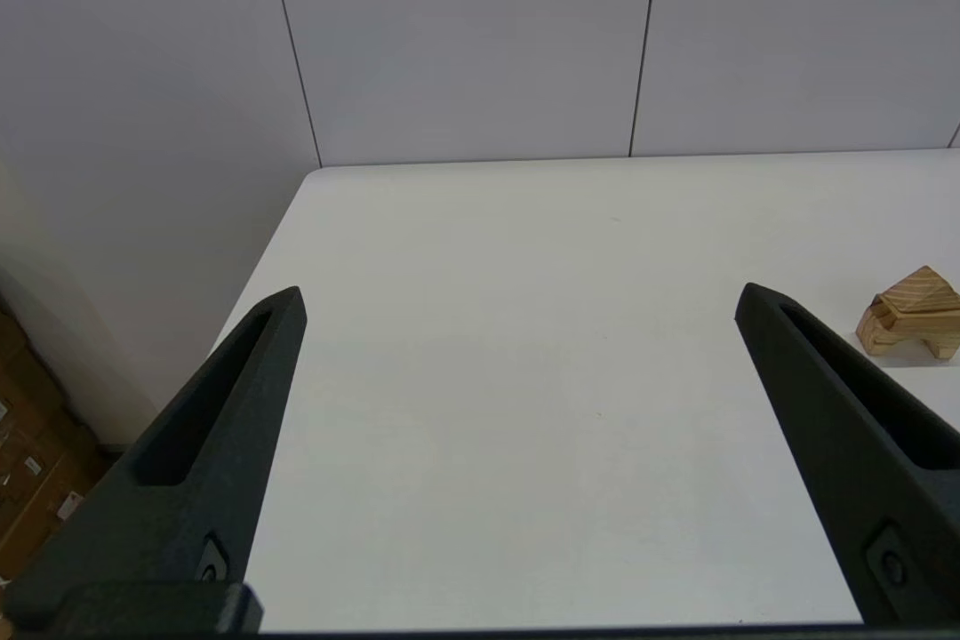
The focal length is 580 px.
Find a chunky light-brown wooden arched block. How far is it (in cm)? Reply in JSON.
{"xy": [908, 330], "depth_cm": 42.8}
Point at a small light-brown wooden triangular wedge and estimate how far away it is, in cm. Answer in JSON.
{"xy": [923, 289], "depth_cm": 42.8}
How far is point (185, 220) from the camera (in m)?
0.797
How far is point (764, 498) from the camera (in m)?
0.359
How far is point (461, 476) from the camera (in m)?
0.379
